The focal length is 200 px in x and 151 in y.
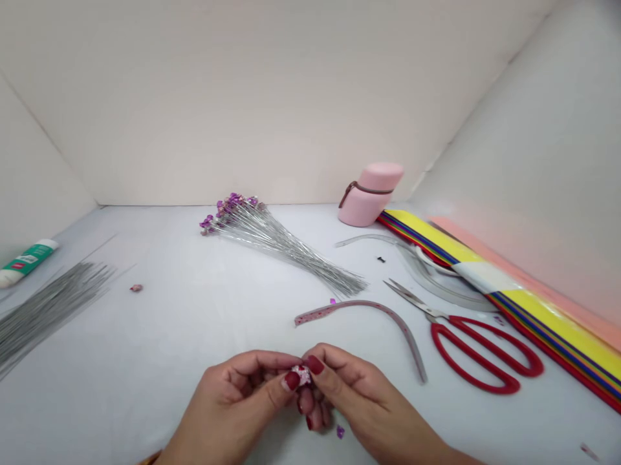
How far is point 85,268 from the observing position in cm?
23.4

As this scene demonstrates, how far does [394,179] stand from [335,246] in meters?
0.196

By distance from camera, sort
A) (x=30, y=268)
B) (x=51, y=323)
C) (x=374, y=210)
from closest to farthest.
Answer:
(x=51, y=323)
(x=30, y=268)
(x=374, y=210)

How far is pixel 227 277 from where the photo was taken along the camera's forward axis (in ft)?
0.953

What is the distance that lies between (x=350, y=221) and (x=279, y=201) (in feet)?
1.089

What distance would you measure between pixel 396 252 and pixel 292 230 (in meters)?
0.195

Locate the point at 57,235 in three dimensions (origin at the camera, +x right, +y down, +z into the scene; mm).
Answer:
(-487, 9, 271)

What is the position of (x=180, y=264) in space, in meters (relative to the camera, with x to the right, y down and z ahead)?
(-0.209, 0.072, 0.287)

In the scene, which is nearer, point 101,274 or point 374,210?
point 101,274

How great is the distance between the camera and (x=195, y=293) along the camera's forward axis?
0.838 ft

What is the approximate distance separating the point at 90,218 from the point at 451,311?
68.9 cm

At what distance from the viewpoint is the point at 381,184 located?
0.429 metres

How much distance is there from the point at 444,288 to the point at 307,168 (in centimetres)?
88.4

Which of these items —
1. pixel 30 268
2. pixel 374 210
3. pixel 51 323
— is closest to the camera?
pixel 51 323

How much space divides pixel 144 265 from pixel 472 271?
52.0cm

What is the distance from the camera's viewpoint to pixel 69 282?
211 millimetres

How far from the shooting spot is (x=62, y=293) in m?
0.197

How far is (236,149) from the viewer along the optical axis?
126.7 centimetres

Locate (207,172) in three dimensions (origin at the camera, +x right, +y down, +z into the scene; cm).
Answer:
(-50.0, -40.1, 90.0)

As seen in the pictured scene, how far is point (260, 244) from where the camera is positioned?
0.364m

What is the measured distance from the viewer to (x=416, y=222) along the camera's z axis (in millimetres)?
500
